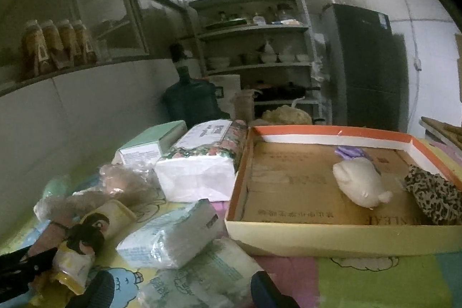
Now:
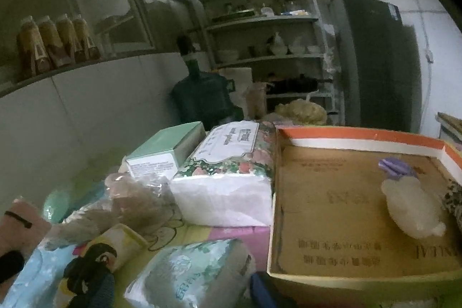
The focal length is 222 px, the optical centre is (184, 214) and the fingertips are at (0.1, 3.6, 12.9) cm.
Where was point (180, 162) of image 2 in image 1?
[164, 150]
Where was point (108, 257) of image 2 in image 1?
[102, 224]
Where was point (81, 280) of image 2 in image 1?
[78, 241]
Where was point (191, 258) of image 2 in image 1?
[168, 215]
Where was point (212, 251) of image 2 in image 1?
[186, 208]
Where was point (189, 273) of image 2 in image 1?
[165, 220]
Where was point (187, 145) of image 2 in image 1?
[171, 138]
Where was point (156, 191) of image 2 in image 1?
[143, 176]
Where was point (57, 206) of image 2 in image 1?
[56, 192]
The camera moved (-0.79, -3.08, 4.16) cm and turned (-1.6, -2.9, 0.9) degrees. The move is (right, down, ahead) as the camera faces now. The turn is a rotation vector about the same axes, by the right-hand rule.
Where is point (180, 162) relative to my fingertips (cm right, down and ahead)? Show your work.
Same point in image 1: (164, 150)
Lens distortion: too large to triangulate
Estimated depth ≈ 21.4 cm
Right of the camera = (x − centre x) × depth / focal length = (180 − 184) × 21.4 / 222 = -0.4 cm
Down from the camera = (y − centre y) × depth / focal length = (162 − 214) × 21.4 / 222 = -5.0 cm
From the fingertips = (right, down, depth) − fingertips = (-0.4, -5.0, 21.4) − (0.1, 3.6, 12.9) = (-0.5, -8.6, 8.5) cm
Between the fingers? no
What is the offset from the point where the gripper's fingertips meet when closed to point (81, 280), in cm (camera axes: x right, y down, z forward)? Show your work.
Same point in image 1: (78, 241)
Lens distortion: too large to triangulate
Estimated depth ≈ 15.4 cm
Right of the camera ≈ -8.0 cm
Down from the camera ≈ 5.2 cm
From the fingertips = (right, down, depth) − fingertips = (-8.0, 5.2, 15.4) − (0.1, 3.6, 12.9) = (-8.1, 1.6, 2.5) cm
Between the fingers? no
